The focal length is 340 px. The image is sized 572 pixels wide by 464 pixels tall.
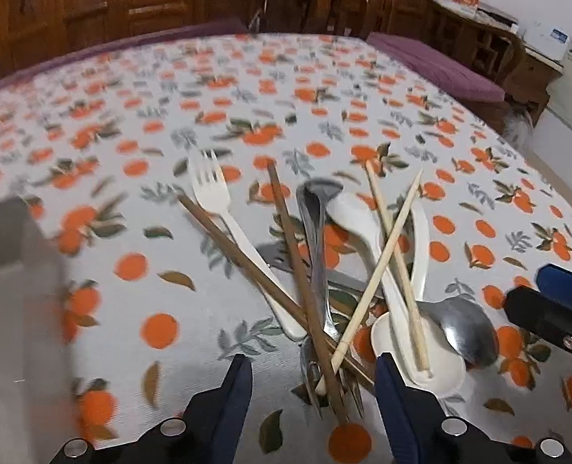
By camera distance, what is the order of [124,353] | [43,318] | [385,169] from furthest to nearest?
[385,169], [124,353], [43,318]

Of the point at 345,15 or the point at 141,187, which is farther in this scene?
the point at 345,15

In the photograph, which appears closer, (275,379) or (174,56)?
(275,379)

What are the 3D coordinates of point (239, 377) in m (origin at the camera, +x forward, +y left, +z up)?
(0.102, 0.016, -0.046)

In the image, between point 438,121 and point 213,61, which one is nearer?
point 438,121

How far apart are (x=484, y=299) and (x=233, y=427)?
0.197 meters

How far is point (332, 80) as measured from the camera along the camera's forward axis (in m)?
0.435

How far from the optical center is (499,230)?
0.261 meters

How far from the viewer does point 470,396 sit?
0.156 m

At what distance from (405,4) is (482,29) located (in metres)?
0.376

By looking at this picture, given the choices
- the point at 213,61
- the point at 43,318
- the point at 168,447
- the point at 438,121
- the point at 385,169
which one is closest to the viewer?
the point at 168,447

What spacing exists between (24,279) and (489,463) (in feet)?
0.607

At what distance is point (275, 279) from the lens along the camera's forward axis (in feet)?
0.651

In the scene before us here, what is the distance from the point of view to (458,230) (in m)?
0.252

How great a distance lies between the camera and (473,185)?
30.3 centimetres

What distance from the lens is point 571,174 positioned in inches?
49.28

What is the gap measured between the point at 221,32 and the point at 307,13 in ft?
1.235

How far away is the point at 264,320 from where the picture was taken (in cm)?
18.1

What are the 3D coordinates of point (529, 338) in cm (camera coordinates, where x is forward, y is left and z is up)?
(18.6, -17.0, -7.0)

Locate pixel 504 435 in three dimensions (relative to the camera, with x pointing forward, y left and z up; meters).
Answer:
(0.139, -0.125, -0.113)

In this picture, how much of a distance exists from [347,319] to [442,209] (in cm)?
14.5

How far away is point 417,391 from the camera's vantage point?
87 mm

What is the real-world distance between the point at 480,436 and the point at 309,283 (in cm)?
14.2
